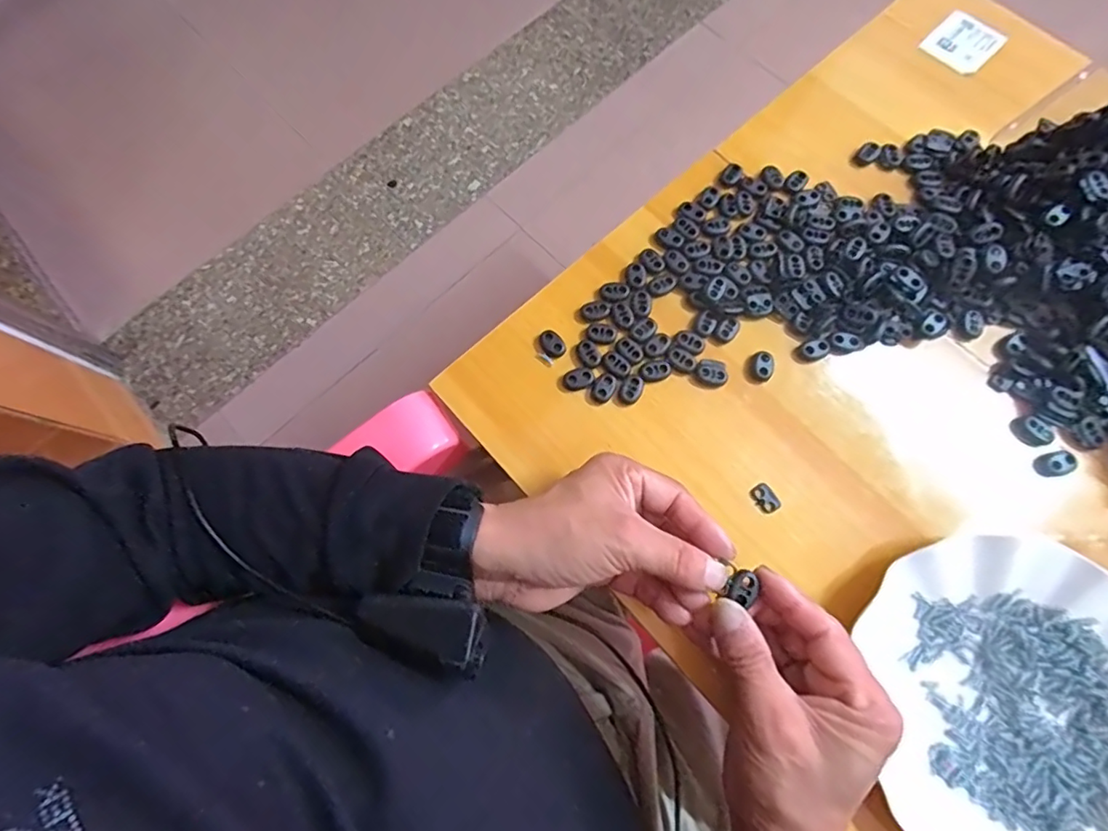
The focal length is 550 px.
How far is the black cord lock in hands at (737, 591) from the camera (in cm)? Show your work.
Edges: (753, 571), (736, 603)
Actual span: about 2.0 cm
Span in pixels = sqrt((753 - 736)^2 + (603 - 571)^2) = 36 px
Distance from the camera = focal length * actual span / span in pixels = 550 * 2.0 / 36 = 30.6 cm
